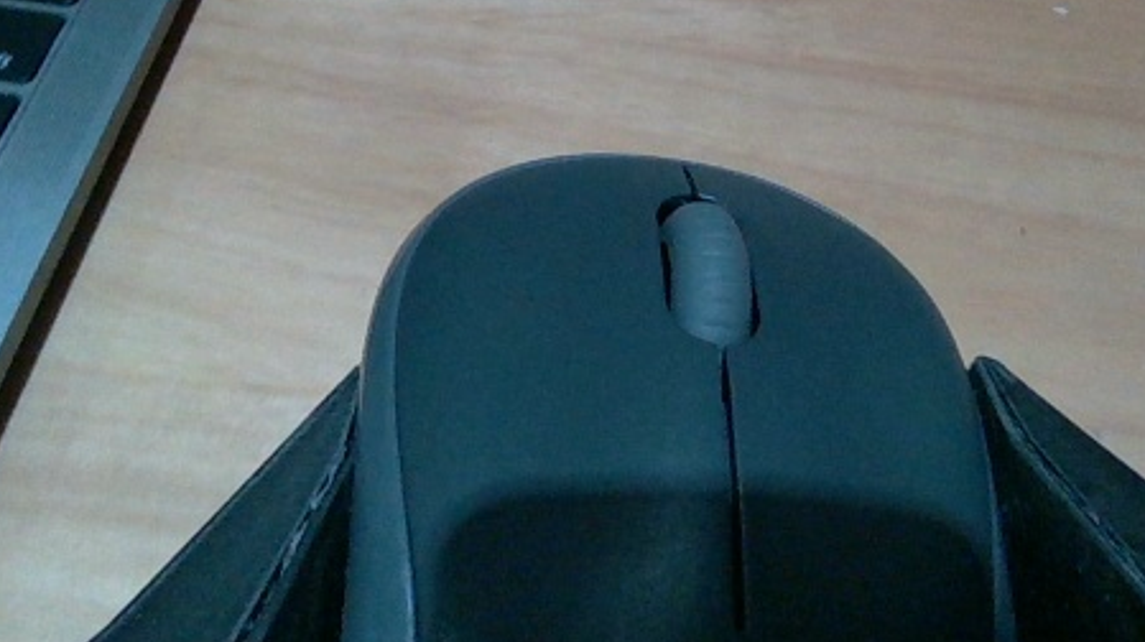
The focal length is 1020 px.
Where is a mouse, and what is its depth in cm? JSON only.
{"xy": [677, 520], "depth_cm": 7.3}
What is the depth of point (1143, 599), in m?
0.07
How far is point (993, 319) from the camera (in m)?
0.18
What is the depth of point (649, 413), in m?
0.08
